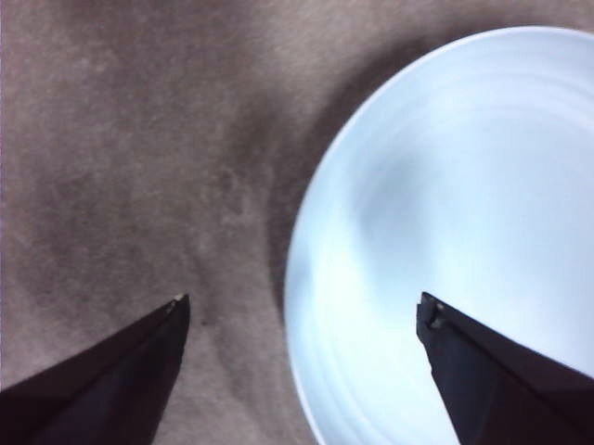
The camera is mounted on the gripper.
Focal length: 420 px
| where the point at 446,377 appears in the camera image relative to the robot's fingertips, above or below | below |
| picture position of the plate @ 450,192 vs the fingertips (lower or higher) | higher |
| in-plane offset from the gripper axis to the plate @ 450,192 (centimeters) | right: 6, up: 2 |
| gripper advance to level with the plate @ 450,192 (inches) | 2 |
